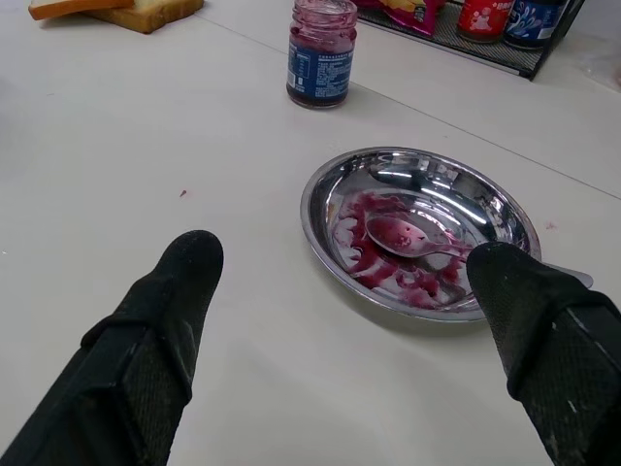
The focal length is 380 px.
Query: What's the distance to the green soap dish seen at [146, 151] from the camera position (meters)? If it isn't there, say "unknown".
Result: unknown
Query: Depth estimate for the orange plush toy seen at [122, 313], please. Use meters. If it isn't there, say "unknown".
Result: unknown
Query: Find a polished metal dish. Give the pixel, then the depth in meters. If it isn't there, say "unknown".
Result: [320, 208], 0.247 meters
Query: the depth at the smooth matt table seen at [195, 146] (meters)? If it isn't there, say "unknown".
Result: 0.299 meters
Query: What's the range from the camera to pixel [132, 328] (meters)?
Result: 0.066 meters
Query: Give the depth of the metal spoon seen at [412, 236] relative to the camera. Use meters. If it isn't there, say "unknown".
Result: 0.241 meters
